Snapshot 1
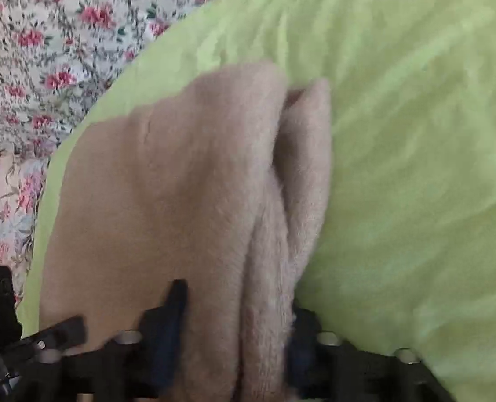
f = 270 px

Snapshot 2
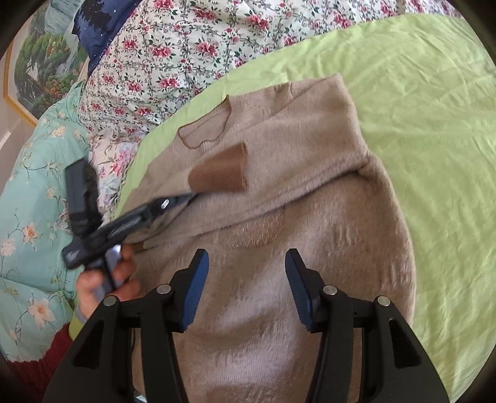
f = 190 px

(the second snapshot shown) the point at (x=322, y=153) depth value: 0.168 meters
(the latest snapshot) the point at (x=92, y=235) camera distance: 0.142 meters
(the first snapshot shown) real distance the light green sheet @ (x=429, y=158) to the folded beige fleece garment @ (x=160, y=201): 0.127 meters
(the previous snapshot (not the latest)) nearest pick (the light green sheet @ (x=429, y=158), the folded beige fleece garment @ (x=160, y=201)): the light green sheet
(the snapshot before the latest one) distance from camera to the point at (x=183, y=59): 0.246 meters
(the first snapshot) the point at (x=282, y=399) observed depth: 0.072 meters
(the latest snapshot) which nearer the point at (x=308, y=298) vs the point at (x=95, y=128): the point at (x=308, y=298)
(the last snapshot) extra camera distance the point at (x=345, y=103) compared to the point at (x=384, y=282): 0.084 meters
